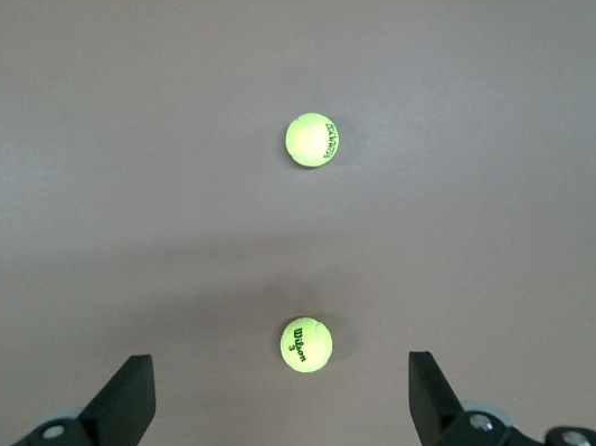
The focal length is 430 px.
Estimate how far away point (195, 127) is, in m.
0.582
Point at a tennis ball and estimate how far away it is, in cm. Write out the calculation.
Location: (311, 136)
Endpoints: (293, 121), (330, 158)
Span in pixels = sqrt((330 - 293)^2 + (158 - 121)^2) = 52 px
True span ≈ 6.5 cm
Distance = focal length * true span / span in pixels = 430 * 6.5 / 52 = 53.8 cm
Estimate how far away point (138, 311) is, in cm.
59.7
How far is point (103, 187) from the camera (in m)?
0.586
